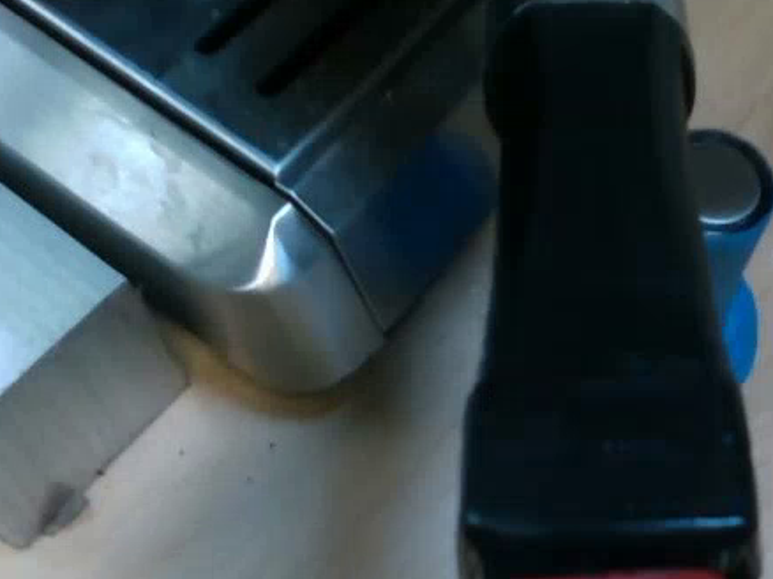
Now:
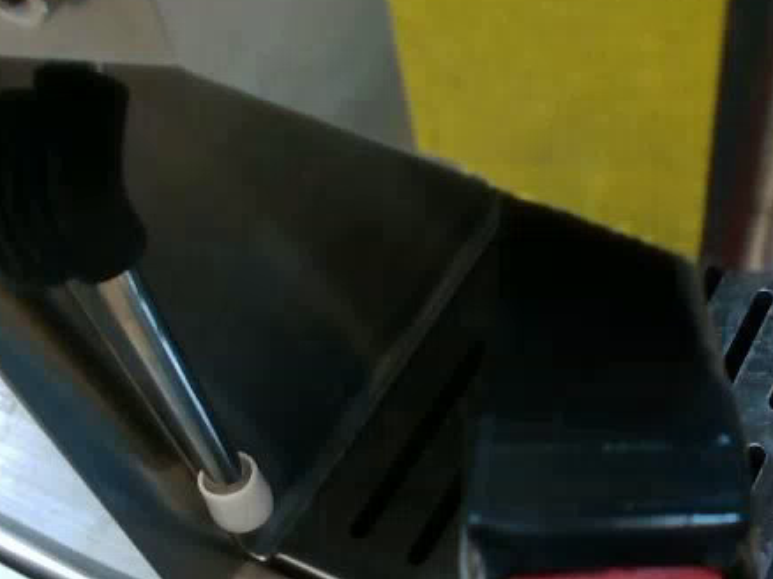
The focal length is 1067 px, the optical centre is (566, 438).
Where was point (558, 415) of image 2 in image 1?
moved
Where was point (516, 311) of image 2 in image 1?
moved
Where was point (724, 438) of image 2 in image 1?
moved
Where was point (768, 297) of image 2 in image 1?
out of view
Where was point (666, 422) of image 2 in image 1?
moved
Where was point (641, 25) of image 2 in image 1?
out of view
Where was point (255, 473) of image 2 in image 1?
out of view
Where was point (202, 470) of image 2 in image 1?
out of view
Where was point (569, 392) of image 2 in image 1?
moved
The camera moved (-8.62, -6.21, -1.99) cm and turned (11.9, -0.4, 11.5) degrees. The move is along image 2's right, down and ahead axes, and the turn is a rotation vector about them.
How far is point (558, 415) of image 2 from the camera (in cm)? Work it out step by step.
In image 1: it moved, so can't triangulate
Depth by eye ≈ 9.8 cm
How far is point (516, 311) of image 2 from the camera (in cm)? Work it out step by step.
In image 1: it moved, so can't triangulate
Depth by eye ≈ 10.8 cm
